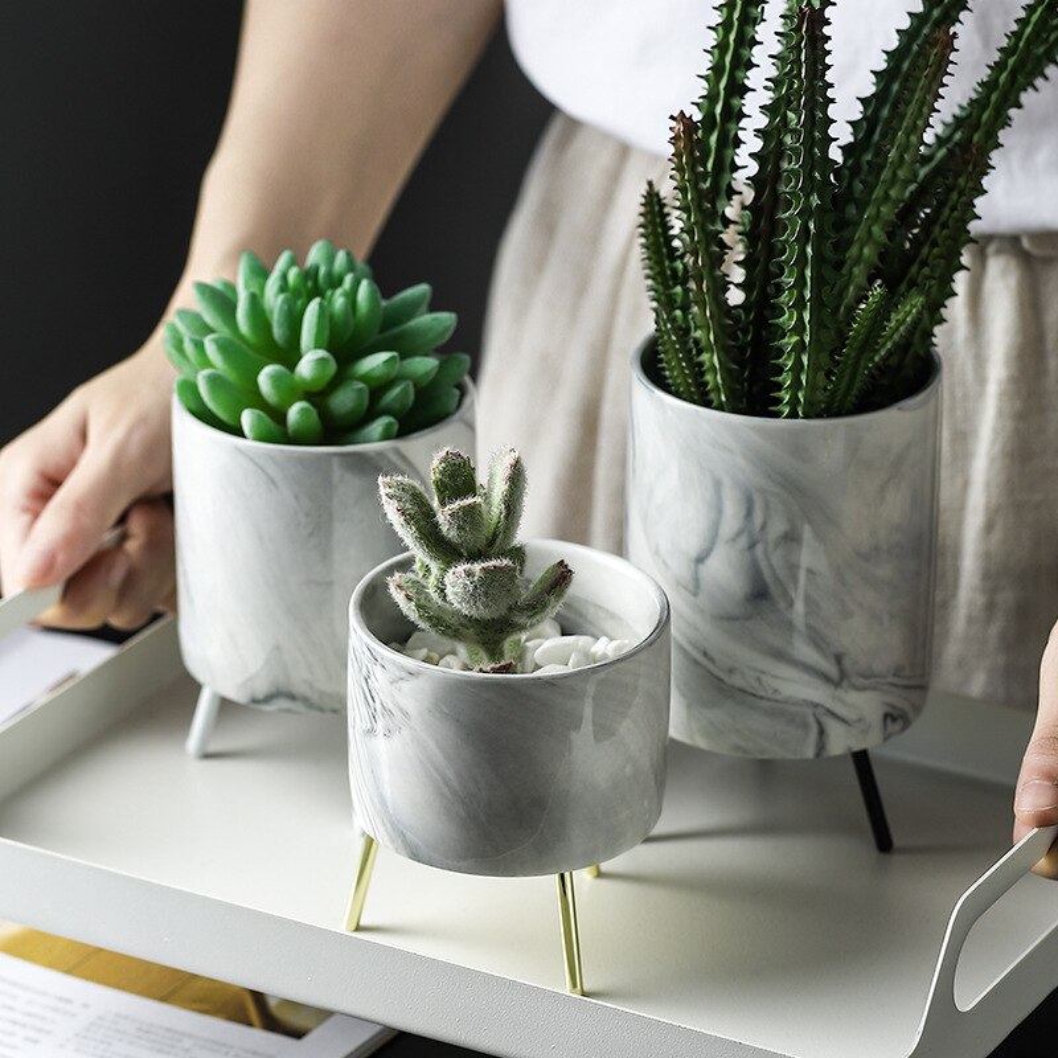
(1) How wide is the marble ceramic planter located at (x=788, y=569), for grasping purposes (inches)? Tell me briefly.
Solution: Somewhere near 3.3 inches.
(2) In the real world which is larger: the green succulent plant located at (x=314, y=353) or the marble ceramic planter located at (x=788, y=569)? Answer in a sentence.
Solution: The bigger one is the marble ceramic planter.
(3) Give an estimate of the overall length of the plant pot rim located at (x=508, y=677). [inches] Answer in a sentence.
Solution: I'd guess 3.6 inches.
